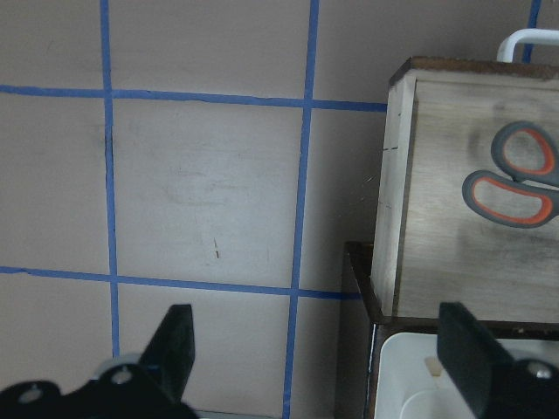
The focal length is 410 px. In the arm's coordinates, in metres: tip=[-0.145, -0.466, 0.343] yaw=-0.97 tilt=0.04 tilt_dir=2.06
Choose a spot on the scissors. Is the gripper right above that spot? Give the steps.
Scissors: pixel (546, 175)
Where the gripper would land: (313, 182)
Gap right in the image ≈ 0.206 m
Gap up in the image ≈ 0.023 m
Image right, in the arm's axes = (cos(yaw), sin(yaw)) = (cos(-0.97), sin(-0.97)) = (0.565, -0.825)
Image up, in the arm's axes = (-sin(yaw), cos(yaw)) = (0.825, 0.565)
Move = gap right × image right + gap up × image up = 0.206 × (0.565, -0.825) + 0.023 × (0.825, 0.565) = (0.135, -0.157) m
Target = tip + move = (-0.145, -0.466) + (0.135, -0.157) = (-0.010, -0.623) m
Length of the move = √(0.135² + (-0.157)²) = 0.207 m
Lined up (within 0.02 m)? 0.207 ≥ 0.02, so no
